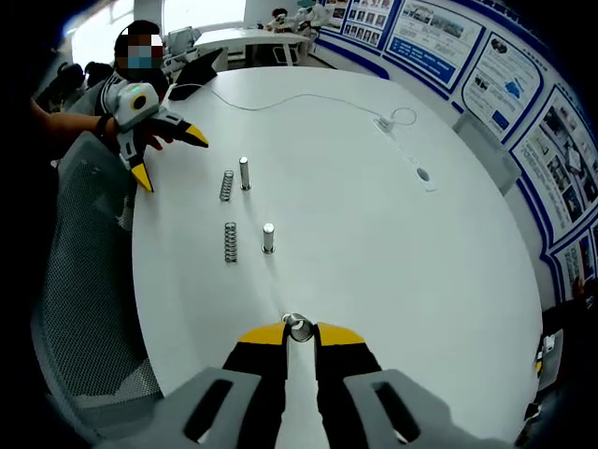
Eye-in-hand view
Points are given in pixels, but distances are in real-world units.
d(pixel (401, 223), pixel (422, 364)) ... 9.5 inches
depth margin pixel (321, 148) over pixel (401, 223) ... 2.0 inches
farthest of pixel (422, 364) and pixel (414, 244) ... pixel (414, 244)
